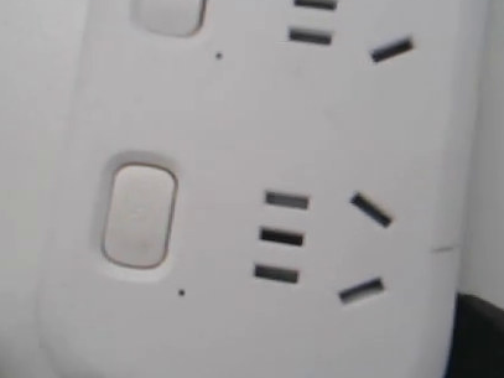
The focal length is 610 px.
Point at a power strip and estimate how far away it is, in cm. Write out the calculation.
Pixel: (254, 257)
Edges: (64, 150), (463, 193)
Size in pixels = sqrt((463 - 64)^2 + (193 - 150)^2) = 401 px
Real size: about 6.6 cm
Depth = focal length * real size / size in pixels = 610 * 6.6 / 401 = 10.0 cm
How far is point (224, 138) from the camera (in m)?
0.101
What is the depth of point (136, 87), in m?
0.104
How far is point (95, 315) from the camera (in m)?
0.099
